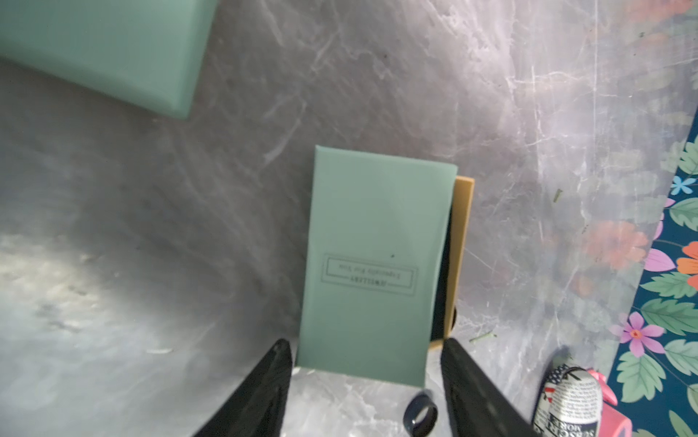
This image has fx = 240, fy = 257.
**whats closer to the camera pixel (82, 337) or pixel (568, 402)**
pixel (82, 337)

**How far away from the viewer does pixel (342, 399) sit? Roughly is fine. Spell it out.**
thirteen centimetres

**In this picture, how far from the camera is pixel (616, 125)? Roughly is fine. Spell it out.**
twenty-four centimetres

